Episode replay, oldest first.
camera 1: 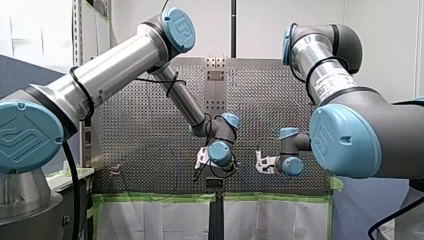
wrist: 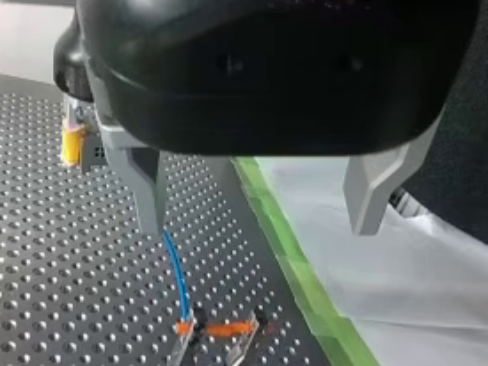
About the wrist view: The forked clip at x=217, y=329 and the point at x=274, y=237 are 412 millimeters apart.
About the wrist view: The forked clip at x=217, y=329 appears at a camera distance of 197 millimeters.
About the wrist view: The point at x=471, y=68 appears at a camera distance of 805 millimeters.
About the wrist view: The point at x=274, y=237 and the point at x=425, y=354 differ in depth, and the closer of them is the point at x=425, y=354.
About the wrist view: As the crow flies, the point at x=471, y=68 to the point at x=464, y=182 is 165 millimeters.
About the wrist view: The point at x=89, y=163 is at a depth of 360 millimeters.
